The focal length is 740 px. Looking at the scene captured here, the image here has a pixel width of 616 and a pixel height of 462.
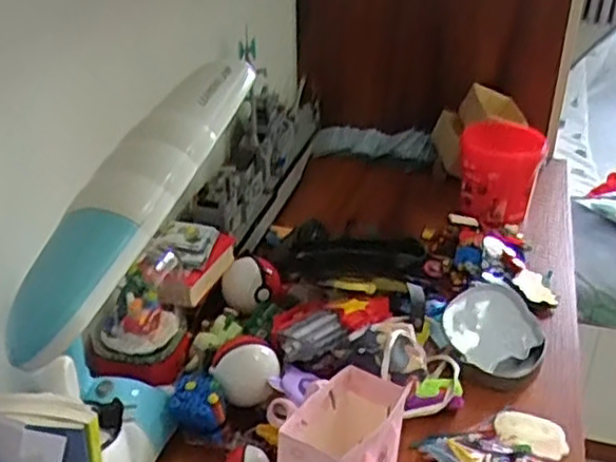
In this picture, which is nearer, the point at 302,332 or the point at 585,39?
the point at 302,332

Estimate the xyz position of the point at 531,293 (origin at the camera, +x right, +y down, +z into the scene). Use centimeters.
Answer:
(30.3, 8.5, 100.9)

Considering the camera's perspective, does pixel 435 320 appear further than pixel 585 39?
No

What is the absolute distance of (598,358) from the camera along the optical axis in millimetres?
1613

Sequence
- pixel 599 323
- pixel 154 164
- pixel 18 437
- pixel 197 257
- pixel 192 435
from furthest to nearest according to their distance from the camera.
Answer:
pixel 599 323 → pixel 197 257 → pixel 192 435 → pixel 154 164 → pixel 18 437

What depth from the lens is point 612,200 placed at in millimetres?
1699

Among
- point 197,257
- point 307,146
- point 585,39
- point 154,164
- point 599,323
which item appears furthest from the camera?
point 585,39

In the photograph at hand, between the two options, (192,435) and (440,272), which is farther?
(440,272)

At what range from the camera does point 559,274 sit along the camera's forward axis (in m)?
1.106

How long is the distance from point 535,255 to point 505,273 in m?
0.103

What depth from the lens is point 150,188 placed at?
0.479 m

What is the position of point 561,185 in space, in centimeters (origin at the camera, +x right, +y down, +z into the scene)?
(45.5, -8.2, 133.5)

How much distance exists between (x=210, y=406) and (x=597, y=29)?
1.930 metres

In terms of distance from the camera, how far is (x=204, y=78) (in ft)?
1.780

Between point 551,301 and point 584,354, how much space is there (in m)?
0.707

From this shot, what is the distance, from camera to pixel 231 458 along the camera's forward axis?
0.739 meters

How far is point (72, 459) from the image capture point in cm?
46.6

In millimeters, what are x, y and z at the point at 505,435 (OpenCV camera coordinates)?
(213, 220, 802)

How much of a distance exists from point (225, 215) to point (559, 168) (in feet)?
2.252

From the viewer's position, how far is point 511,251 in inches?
42.45

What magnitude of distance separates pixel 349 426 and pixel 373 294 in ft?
0.842

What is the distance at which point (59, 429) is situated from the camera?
1.498 ft

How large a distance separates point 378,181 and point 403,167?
0.069 m
